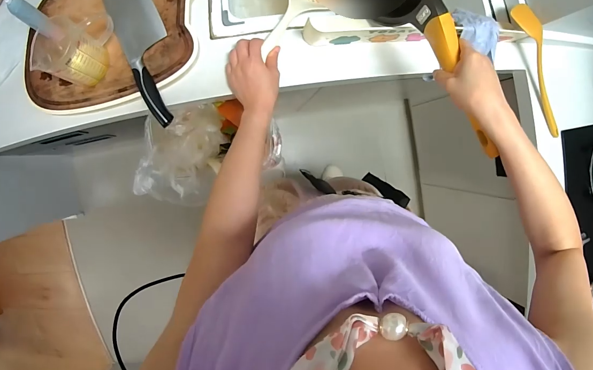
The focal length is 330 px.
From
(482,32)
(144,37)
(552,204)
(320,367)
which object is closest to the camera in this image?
(320,367)

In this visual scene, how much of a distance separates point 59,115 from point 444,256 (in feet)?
2.13

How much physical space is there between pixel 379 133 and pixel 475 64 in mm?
1064

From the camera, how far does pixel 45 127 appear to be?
0.51 metres

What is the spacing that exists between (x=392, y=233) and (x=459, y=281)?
0.09m

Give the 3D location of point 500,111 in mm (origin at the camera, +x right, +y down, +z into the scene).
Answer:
(230, -81, 314)

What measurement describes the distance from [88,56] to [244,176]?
1.003 ft

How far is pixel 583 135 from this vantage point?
65.5cm

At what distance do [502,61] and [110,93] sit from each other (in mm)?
801

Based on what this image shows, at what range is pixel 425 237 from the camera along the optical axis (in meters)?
0.30

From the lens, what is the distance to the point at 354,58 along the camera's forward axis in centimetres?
54.2

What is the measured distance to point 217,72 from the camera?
0.52 meters

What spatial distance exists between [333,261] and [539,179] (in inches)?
9.99

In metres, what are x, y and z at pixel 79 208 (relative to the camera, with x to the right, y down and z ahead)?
(-0.975, 0.125, 1.238)

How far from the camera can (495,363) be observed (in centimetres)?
16.9

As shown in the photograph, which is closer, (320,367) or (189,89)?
(320,367)

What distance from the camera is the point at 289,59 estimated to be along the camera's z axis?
53.0 cm

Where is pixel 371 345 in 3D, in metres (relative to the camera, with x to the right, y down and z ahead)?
(0.047, 0.109, 0.198)

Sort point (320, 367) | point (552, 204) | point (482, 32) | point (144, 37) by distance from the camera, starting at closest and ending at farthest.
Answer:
point (320, 367)
point (552, 204)
point (482, 32)
point (144, 37)

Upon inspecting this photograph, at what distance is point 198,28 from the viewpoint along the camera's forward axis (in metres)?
0.50

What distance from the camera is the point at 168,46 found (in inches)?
18.90

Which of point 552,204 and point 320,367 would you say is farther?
point 552,204
